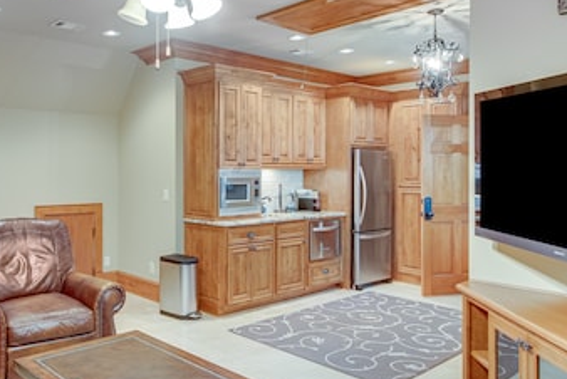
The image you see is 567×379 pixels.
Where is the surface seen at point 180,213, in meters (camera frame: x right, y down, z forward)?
(-1.12, 0.26, 5.43)

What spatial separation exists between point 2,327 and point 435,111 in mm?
5431

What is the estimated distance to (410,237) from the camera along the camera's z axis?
6.97 metres

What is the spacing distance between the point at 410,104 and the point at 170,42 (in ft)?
11.1

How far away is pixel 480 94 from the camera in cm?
309

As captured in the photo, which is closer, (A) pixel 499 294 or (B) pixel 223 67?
(A) pixel 499 294

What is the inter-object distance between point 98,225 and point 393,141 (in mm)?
3970

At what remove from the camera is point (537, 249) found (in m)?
2.71

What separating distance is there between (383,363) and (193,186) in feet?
8.14

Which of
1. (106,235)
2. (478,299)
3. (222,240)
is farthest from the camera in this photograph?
(106,235)

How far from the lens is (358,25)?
4.69 meters

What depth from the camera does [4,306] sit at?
3.24 m

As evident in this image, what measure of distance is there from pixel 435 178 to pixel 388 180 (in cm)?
86

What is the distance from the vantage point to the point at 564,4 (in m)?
2.76

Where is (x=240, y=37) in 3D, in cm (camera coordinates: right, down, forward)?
(-44, -150, 502)

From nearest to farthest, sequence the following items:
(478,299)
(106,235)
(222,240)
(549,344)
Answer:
(549,344) < (478,299) < (222,240) < (106,235)

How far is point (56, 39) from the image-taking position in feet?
15.5

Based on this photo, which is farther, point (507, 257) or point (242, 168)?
point (242, 168)

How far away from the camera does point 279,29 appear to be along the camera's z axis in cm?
473

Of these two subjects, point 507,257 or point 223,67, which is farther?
point 223,67

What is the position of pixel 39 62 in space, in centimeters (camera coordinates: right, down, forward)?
(-249, -130, 486)

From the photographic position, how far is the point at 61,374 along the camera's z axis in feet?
7.08

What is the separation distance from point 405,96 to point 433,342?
11.5 feet
